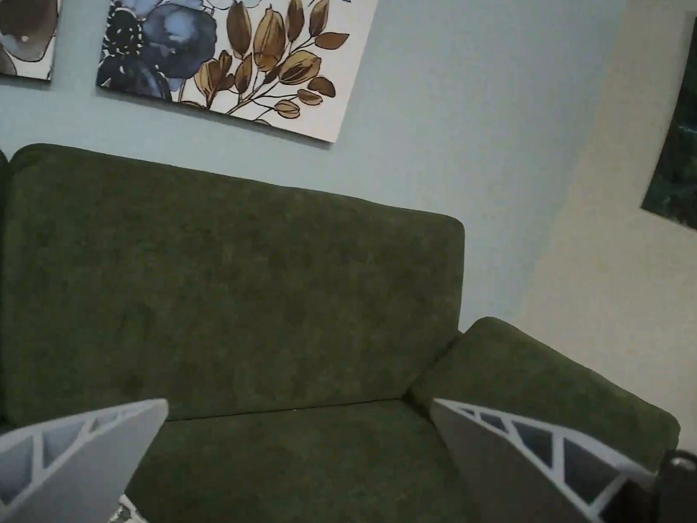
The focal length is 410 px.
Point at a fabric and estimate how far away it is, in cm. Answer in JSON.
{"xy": [218, 295], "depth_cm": 70.9}
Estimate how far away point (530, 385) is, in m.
0.768
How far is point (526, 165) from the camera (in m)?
1.487
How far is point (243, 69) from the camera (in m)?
0.920
